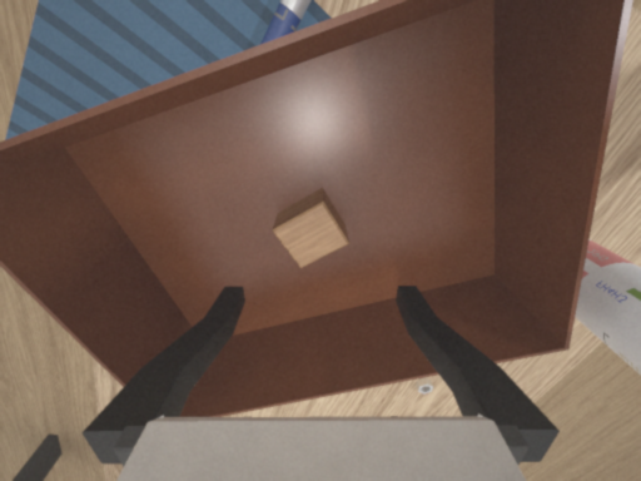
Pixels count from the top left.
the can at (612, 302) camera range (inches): 7.1
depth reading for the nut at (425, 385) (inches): 12.7
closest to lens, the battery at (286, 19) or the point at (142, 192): battery at (286, 19)
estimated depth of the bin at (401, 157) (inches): 8.1
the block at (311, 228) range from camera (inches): 7.6
